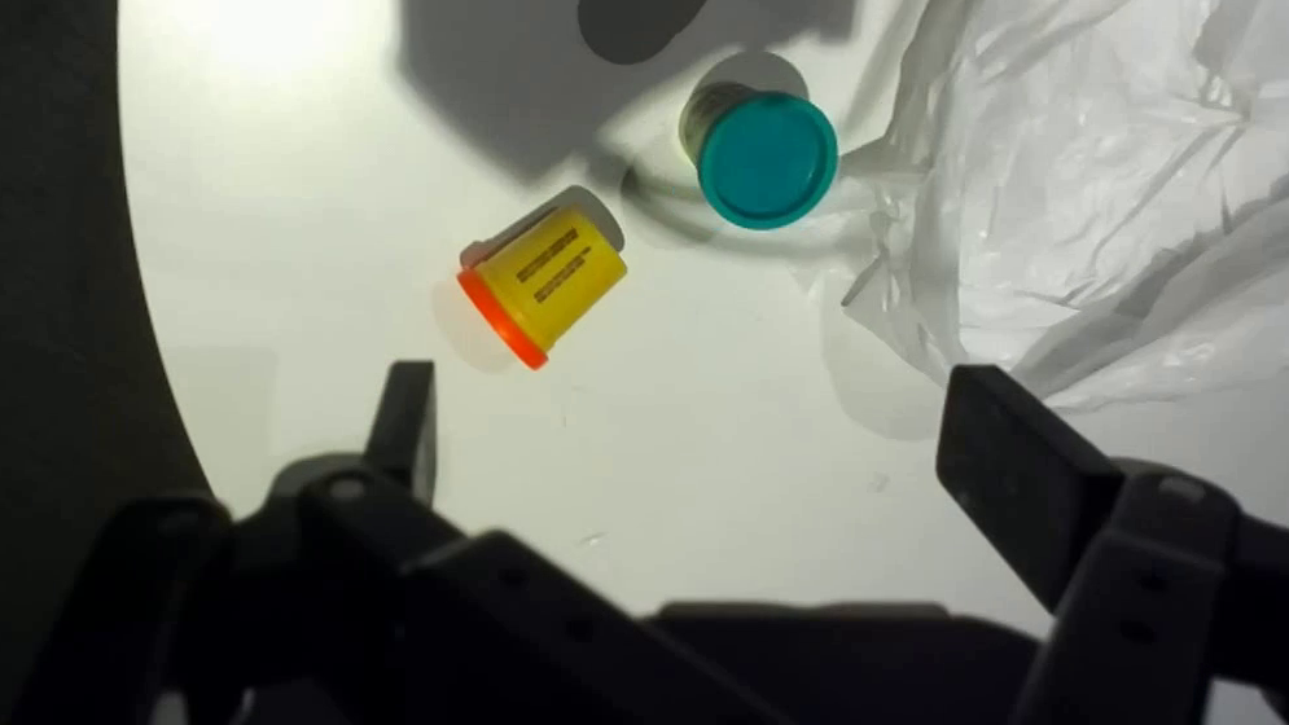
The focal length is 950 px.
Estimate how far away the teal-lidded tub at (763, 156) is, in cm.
34.9
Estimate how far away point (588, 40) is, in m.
0.378
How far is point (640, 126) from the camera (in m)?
0.394
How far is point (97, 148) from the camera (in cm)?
113.0
